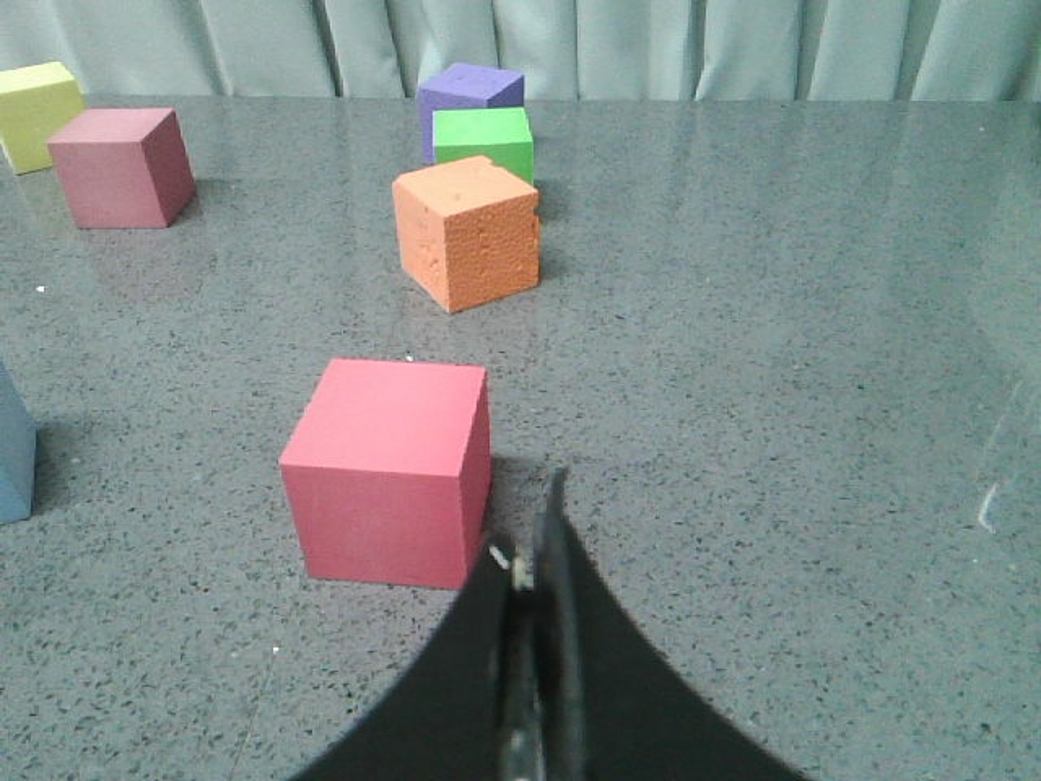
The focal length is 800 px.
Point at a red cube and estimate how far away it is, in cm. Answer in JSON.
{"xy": [384, 462], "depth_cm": 26.7}
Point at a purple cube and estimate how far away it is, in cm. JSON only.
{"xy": [464, 85], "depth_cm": 58.0}
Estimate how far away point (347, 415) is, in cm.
28.7
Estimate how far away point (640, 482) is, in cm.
34.0
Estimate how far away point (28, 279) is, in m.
0.487
